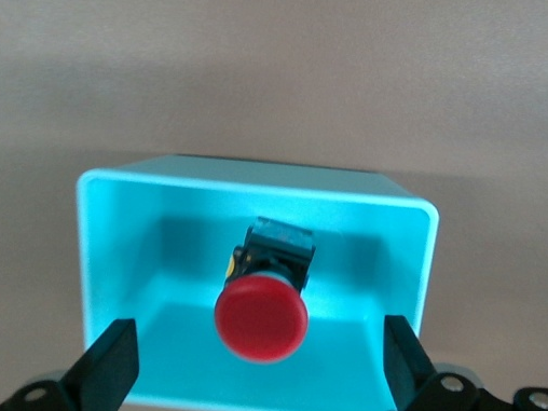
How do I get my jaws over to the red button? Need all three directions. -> left by 0.001 m, up by 0.005 m and forward by 0.001 m
